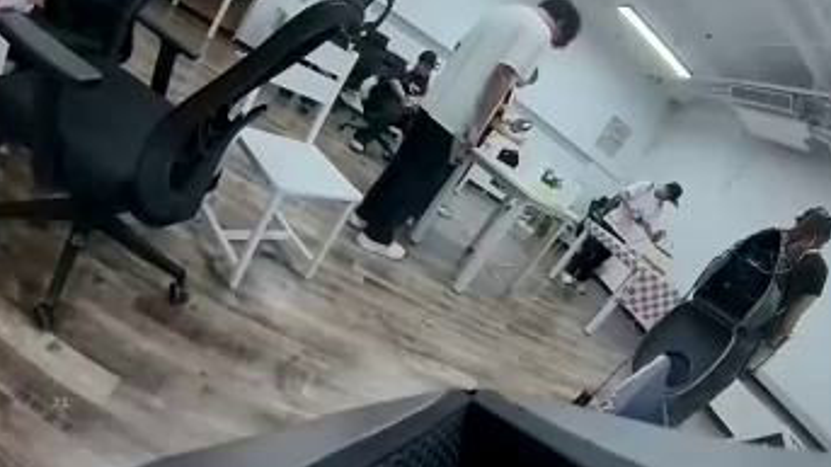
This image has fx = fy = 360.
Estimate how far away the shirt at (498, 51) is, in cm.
178.3
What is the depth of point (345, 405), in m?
1.031
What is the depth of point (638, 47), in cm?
482.2
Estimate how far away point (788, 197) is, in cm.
327.8
